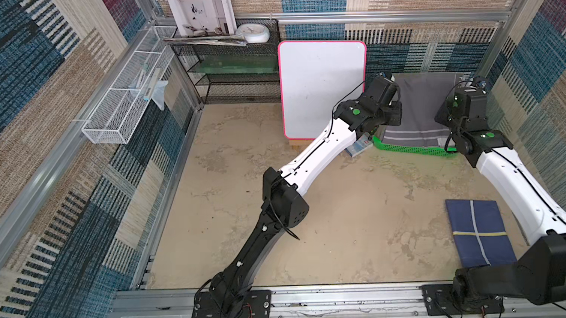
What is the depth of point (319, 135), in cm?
61.8
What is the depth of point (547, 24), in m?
0.834
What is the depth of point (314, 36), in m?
1.041
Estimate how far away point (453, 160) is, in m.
1.034
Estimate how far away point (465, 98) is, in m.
0.610
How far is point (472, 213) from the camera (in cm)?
88.9
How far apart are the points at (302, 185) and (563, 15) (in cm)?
83.6
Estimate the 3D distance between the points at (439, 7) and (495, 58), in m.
0.323
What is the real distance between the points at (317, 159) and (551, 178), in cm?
72.7
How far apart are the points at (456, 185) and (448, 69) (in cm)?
48.1
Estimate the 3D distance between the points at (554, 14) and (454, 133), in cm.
51.0
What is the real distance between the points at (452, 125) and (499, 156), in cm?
14.4
